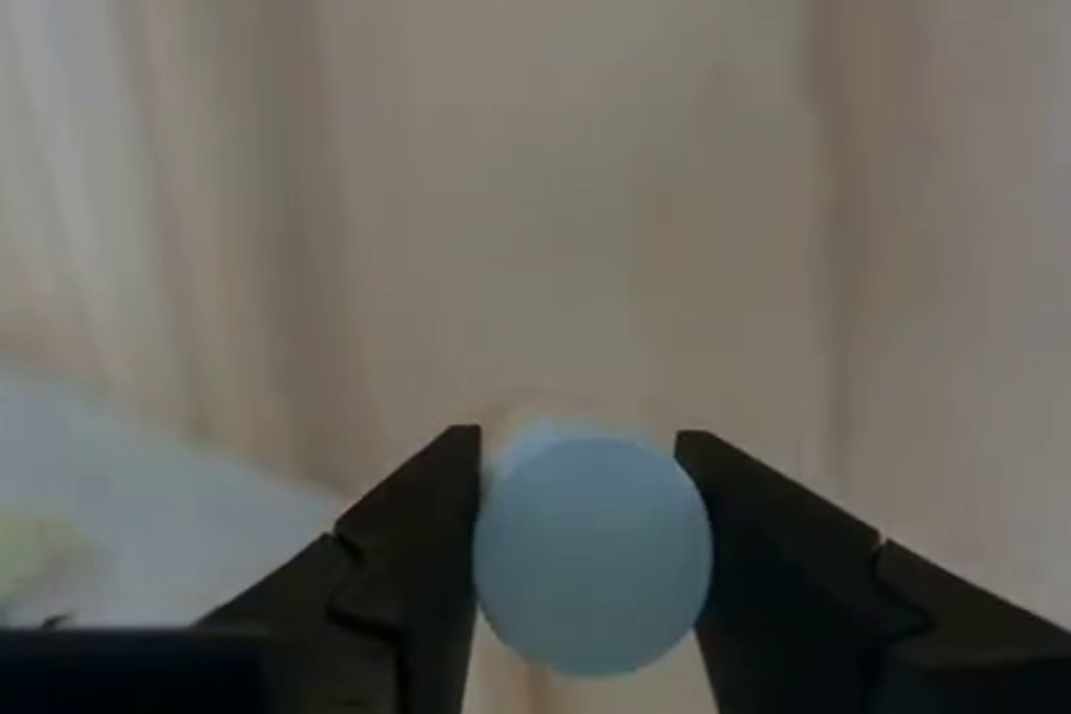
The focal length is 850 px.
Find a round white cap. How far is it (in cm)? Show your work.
Pixel: (587, 556)
Endpoints: (572, 676), (613, 434)
Size in pixels = √((613 − 572)² + (676 − 434)²) = 245 px
True size ≈ 2.5 cm
Distance from the camera = focal length × true size / size in pixels = 850 × 2.5 / 245 = 8.7 cm
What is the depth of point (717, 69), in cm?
18.1
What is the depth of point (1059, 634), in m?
0.061
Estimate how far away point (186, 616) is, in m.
0.242
